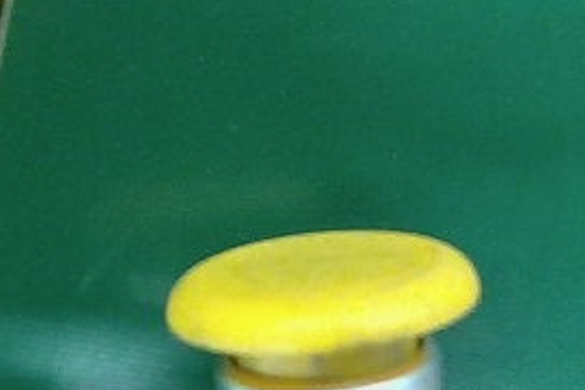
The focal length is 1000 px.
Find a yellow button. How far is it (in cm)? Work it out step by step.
Pixel: (302, 307)
Edges: (168, 304), (474, 304)
Span in pixels = 474 − 168 = 306 px
Real span ≈ 4.0 cm
Depth = focal length × real span / span in pixels = 1000 × 4.0 / 306 = 13.1 cm
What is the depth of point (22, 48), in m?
0.140
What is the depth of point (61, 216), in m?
0.146
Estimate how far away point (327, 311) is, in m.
0.122
